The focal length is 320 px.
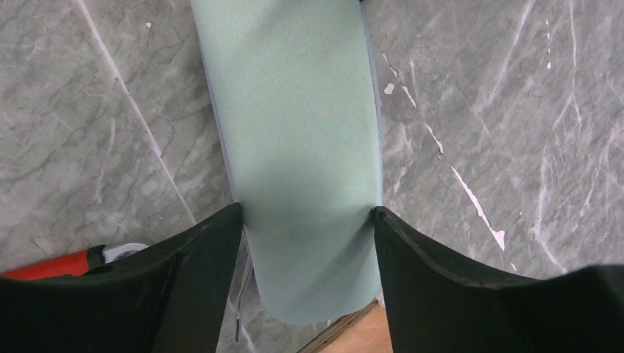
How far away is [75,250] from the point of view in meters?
0.17

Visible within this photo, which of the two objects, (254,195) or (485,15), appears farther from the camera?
(485,15)

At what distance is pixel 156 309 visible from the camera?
0.238 ft

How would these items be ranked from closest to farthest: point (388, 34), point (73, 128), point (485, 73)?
point (73, 128), point (388, 34), point (485, 73)

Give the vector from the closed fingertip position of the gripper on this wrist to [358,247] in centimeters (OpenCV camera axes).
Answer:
(2.5, 1.6, 0.2)

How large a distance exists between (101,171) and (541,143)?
0.30m

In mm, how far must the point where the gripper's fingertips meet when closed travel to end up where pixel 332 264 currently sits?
27

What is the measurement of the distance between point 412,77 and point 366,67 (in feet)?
0.25

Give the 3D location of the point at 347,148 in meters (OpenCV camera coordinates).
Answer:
(0.013, -0.012, 0.139)

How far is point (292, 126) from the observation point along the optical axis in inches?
5.28

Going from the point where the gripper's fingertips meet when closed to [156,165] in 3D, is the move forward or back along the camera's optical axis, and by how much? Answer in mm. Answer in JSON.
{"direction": "forward", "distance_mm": 24}

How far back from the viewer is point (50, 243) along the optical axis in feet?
0.56

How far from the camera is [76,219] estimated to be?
170 millimetres

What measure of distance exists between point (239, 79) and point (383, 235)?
85 millimetres

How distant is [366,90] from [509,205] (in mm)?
189

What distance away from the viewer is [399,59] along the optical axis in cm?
19.5

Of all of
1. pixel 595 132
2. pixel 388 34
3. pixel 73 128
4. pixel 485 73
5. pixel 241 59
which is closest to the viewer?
pixel 241 59

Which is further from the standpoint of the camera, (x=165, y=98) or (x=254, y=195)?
(x=165, y=98)

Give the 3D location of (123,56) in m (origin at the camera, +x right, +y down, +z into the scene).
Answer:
(-0.096, -0.058, 0.155)

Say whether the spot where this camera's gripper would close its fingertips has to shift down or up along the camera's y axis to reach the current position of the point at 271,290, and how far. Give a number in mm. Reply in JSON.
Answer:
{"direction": "down", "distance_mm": 37}

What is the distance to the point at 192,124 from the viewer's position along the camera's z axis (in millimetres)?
173

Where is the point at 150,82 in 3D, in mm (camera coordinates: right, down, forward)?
(-85, -47, 162)

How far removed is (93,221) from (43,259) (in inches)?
1.29

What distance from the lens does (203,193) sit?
0.607ft

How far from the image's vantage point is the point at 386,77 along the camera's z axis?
196mm

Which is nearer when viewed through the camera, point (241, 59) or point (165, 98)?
point (241, 59)

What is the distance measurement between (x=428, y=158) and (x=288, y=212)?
4.82 inches
